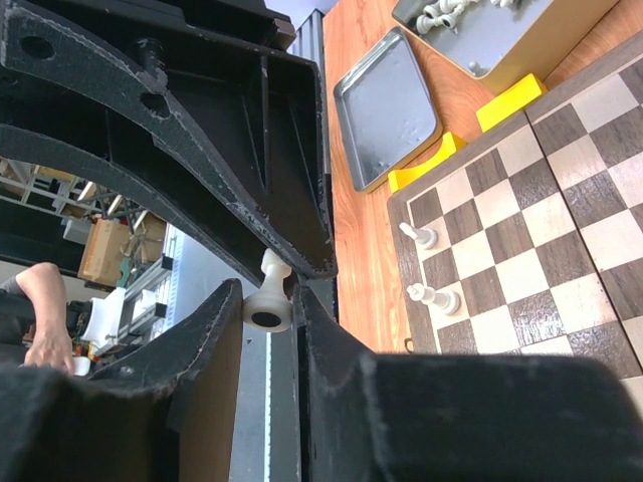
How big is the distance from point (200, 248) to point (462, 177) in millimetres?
594

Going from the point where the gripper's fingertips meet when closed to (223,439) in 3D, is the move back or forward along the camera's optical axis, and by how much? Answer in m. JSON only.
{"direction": "back", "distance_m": 0.036}

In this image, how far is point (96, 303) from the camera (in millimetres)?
1082

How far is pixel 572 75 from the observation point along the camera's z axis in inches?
13.83

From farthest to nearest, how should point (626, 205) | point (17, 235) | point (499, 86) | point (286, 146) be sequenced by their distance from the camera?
point (17, 235) → point (499, 86) → point (626, 205) → point (286, 146)

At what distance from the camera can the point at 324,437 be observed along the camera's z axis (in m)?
0.057

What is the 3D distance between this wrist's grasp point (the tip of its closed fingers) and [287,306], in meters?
0.010

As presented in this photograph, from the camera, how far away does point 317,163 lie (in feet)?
0.541

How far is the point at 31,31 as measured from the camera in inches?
4.12

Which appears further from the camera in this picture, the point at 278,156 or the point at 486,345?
the point at 486,345

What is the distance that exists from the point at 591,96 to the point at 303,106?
0.791 ft

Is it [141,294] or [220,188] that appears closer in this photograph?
[220,188]

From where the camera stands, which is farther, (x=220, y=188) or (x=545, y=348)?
(x=545, y=348)

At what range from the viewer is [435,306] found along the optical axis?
35.5 cm

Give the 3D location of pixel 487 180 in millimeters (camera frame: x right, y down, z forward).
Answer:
(130, -48, 351)

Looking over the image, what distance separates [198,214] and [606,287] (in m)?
0.242

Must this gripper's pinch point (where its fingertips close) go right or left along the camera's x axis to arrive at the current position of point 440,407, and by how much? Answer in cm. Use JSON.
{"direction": "right", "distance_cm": 2.7}

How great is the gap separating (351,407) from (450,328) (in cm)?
31.2

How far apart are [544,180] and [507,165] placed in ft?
0.109

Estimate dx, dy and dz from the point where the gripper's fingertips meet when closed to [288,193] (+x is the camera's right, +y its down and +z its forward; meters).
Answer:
(0.007, -0.034, 0.008)

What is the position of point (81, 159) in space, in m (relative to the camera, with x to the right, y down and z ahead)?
(-0.086, -0.029, 0.147)

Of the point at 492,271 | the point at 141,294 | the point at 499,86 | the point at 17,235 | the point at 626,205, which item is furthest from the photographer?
the point at 17,235

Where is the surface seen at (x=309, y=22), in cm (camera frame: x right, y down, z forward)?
(-2.1, -38.6, 75.8)

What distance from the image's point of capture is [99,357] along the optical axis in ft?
3.391

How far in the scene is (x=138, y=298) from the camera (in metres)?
1.017

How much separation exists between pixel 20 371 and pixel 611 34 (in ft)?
1.383

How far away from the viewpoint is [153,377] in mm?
66
